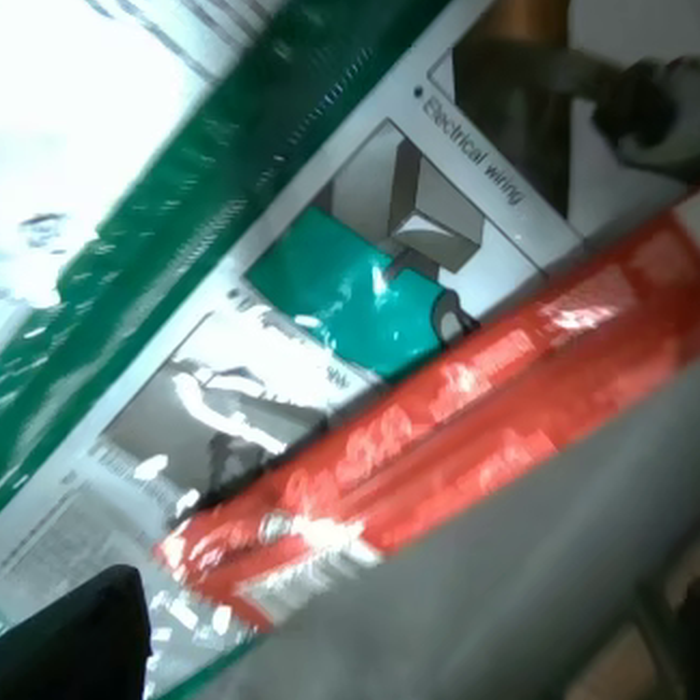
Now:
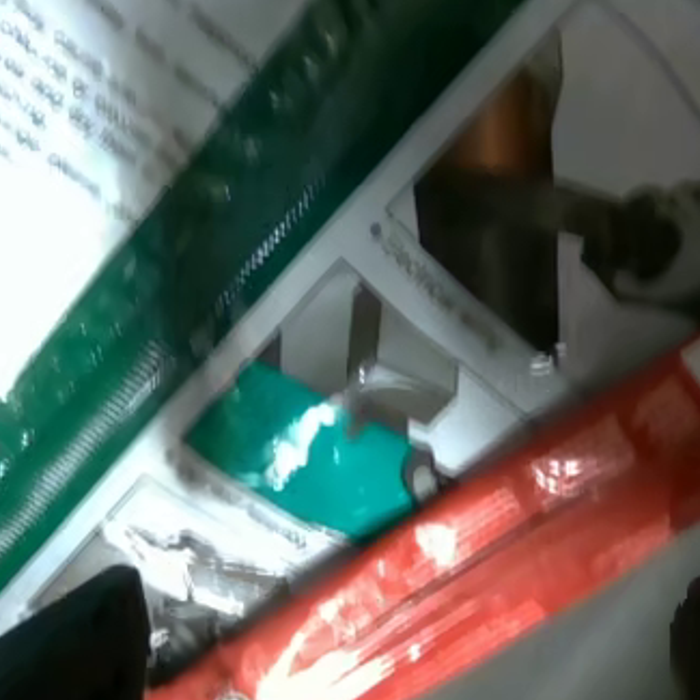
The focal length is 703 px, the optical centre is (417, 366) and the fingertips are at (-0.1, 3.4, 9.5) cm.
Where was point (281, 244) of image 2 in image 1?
[335, 104]
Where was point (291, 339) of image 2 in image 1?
[342, 189]
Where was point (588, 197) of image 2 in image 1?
[600, 65]
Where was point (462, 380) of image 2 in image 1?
[486, 232]
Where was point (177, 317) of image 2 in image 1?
[246, 167]
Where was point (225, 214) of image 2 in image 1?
[289, 76]
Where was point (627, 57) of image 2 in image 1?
out of view
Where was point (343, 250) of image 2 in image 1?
[389, 111]
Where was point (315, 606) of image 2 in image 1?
[352, 435]
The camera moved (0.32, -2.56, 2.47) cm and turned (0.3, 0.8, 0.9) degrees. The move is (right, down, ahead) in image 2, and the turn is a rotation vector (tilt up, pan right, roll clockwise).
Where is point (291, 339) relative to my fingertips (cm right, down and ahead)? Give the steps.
In image 1: (342, 189)
Lens distortion: small
With the camera's turn undone = (342, 189) rotated by (-0.3, -0.8, -0.9) degrees = (329, 194)
Shift in y = 194 − 339 = -145 px
Pixels from centre = 194 − 366 = -172 px
Depth = (focal length × move down − pixels from centre × move ahead) / shift = (703 × (-2.56) − (-172) × 2.47) / (-145) = (-1799.68 − (-424.84)) / (-145) = -1374.84 / (-145) = 9.5 cm
Right of the camera = (x − centre x) × depth / focal length = (291 − 417) × 9.5 / 703 = -1.7 cm
Down from the camera = (y − centre y) × depth / focal length = (339 − 366) × 9.5 / 703 = -0.4 cm
Offset = (right, down, depth) − fingertips = (-1.7, -0.4, 9.5) − (-0.1, 3.4, 9.5) = (-1.6, -3.8, 0.0) cm
Between the fingers? no
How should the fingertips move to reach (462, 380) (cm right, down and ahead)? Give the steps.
In image 1: (486, 232)
Lens distortion: small
With the camera's turn undone = (486, 232) rotated by (-0.3, -0.8, -0.9) degrees = (474, 235)
Shift in y = 235 − 380 = -145 px
Pixels from centre = 235 − 366 = -131 px
Depth = (focal length × move down − pixels from centre × move ahead) / shift = (703 × (-2.56) − (-131) × 2.47) / (-145) = (-1799.68 − (-323.57)) / (-145) = -1476.11 / (-145) = 10.2 cm
Right of the camera = (x − centre x) × depth / focal length = (462 − 417) × 10.2 / 703 = 0.7 cm
Down from the camera = (y − centre y) × depth / focal length = (380 − 366) × 10.2 / 703 = 0.2 cm
Offset = (right, down, depth) − fingertips = (0.7, 0.2, 10.2) − (-0.1, 3.4, 9.5) = (0.8, -3.2, 0.7) cm
Between the fingers? no
